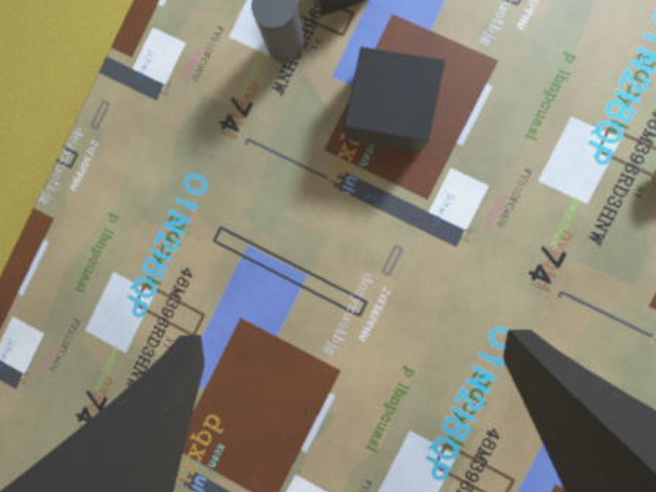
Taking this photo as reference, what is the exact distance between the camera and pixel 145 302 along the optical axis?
0.304 metres

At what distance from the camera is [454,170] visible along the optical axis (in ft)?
0.970

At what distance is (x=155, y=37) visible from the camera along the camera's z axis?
1.003 feet

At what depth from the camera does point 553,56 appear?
0.294 m

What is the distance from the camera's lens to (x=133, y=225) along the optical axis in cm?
30.5

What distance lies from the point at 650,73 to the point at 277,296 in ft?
0.877

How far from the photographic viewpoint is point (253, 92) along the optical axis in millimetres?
302

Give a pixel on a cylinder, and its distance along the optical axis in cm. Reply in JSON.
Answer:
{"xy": [278, 22], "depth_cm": 25.2}

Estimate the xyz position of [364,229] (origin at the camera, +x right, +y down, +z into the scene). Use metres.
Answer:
(0.022, -0.010, 0.298)

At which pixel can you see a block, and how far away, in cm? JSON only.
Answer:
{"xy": [393, 99], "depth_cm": 26.5}

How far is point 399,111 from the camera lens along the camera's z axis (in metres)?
0.265

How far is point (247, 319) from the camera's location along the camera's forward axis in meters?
0.301

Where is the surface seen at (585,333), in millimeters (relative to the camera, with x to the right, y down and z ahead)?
(156, 53, 291)
